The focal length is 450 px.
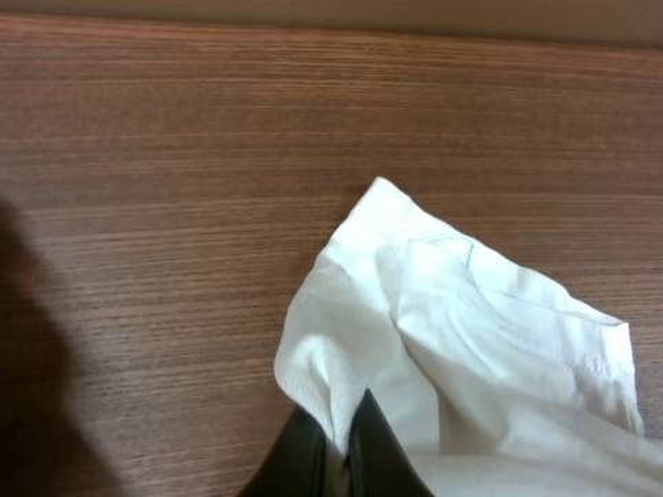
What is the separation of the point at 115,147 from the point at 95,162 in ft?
0.036

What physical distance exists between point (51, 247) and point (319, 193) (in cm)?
11.9

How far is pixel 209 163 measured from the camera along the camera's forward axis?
0.698 feet

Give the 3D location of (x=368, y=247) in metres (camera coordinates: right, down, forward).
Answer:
(0.016, 0.000, 0.191)

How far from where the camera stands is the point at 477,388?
0.175m

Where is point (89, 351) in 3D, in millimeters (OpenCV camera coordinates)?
(-98, 42, 183)

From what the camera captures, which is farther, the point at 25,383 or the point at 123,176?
the point at 123,176

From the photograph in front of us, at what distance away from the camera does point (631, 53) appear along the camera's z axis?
0.861 ft

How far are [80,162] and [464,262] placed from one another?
0.178 metres

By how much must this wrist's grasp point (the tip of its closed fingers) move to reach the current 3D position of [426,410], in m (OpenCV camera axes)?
(0.035, 0.028, 0.076)

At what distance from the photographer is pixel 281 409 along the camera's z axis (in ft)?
0.605

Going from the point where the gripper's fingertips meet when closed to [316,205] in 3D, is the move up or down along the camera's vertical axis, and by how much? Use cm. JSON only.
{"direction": "up", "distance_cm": 5.5}

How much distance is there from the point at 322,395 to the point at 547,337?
0.137 metres

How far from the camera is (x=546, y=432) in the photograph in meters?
0.171

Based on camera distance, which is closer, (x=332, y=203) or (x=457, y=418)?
(x=457, y=418)

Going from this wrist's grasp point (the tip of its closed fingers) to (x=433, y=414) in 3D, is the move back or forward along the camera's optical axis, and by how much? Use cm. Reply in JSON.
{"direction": "forward", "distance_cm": 7.6}

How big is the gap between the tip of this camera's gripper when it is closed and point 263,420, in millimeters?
99

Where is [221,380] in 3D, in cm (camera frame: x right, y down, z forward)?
(-4.5, 5.4, 18.5)

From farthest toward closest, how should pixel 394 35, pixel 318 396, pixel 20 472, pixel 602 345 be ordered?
1. pixel 394 35
2. pixel 602 345
3. pixel 20 472
4. pixel 318 396

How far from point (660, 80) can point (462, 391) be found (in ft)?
0.751

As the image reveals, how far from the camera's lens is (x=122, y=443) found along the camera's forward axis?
17.5cm

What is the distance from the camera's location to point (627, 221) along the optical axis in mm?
228

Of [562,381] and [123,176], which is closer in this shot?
[562,381]

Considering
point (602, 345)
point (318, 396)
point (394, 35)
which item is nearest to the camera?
point (318, 396)

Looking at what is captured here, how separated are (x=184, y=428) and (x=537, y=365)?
146 millimetres

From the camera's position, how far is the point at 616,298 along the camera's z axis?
21.5 centimetres

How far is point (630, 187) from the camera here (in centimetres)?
23.4
